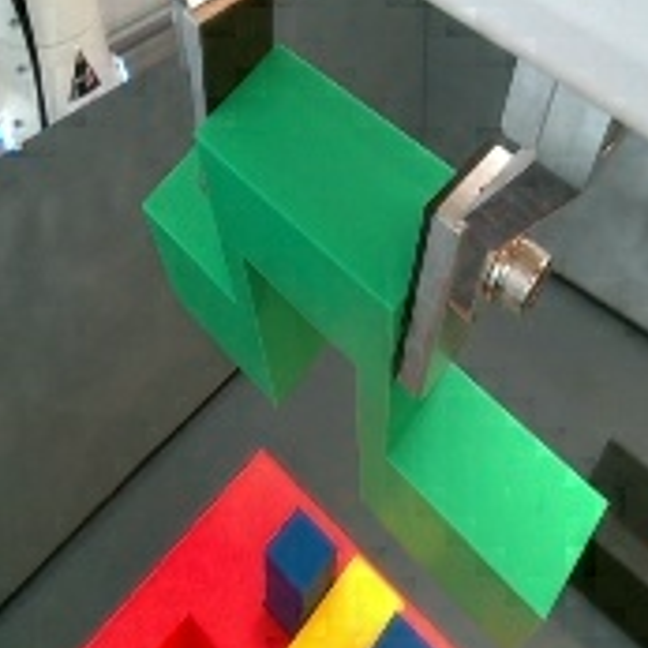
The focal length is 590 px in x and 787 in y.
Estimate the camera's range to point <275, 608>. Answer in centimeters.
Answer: 34.4 centimetres.
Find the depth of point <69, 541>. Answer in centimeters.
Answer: 43.2 centimetres.
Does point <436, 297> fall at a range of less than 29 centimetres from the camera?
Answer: Yes.
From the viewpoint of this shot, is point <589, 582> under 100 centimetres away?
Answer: Yes.
